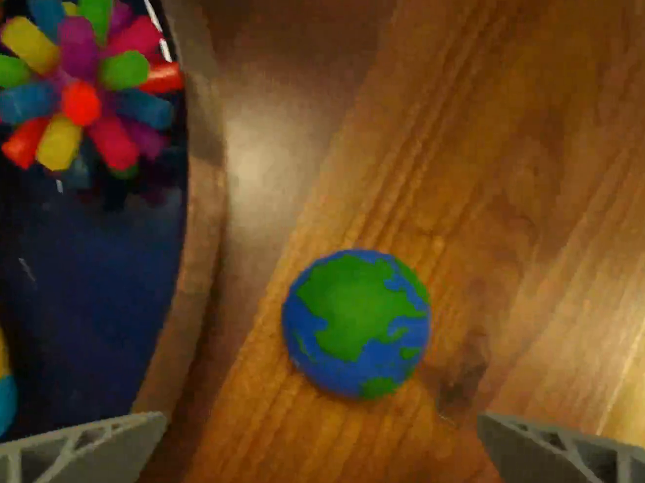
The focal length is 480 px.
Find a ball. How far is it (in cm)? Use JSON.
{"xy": [357, 307], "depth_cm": 17.8}
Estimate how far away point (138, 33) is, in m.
0.162
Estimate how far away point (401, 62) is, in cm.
24.4
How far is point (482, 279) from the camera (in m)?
0.254
